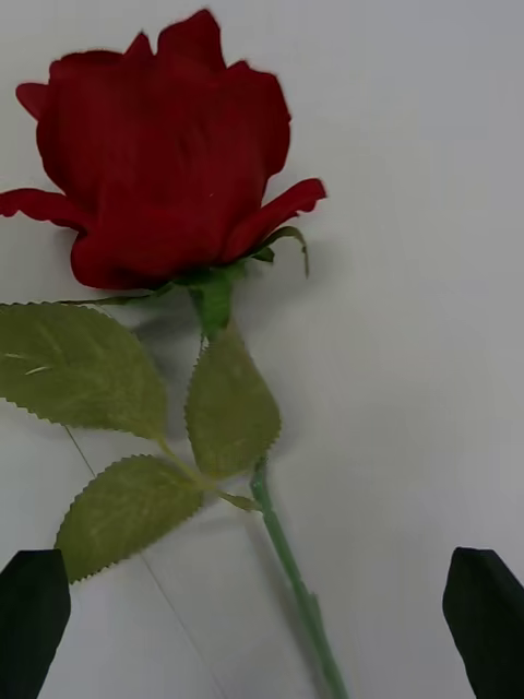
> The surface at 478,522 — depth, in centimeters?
about 19.7 cm
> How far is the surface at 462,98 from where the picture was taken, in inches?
about 8.4 in
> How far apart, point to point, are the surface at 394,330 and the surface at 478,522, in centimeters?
about 9.9 cm
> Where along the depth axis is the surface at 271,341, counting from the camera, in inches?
about 6.8 in
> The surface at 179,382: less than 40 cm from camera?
yes
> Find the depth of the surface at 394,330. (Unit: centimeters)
about 19.1 cm
